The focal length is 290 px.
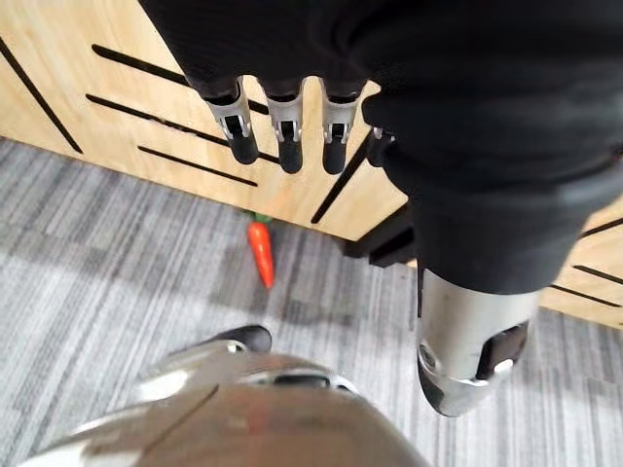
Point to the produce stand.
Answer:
[88,96]

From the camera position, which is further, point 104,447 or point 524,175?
point 104,447

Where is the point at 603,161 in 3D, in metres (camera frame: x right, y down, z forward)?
(0.040, -0.012, 0.042)

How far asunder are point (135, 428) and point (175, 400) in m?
0.02

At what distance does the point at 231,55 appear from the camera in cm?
6.2

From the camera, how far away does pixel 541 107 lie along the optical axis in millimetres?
37

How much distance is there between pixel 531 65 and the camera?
3.4 centimetres

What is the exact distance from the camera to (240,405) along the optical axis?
0.10 metres

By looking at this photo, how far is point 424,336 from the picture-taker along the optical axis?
77 mm

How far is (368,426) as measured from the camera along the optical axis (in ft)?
0.52

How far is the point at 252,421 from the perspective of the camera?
0.309ft

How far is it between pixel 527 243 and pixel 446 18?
0.118 feet

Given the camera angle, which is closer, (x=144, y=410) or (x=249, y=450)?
(x=249, y=450)

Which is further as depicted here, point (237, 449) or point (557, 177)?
point (237, 449)

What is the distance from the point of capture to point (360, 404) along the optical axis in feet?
0.66

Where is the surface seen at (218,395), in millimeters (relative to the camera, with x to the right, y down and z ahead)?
(-39, 60, 114)

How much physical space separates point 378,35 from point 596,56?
0.088ft
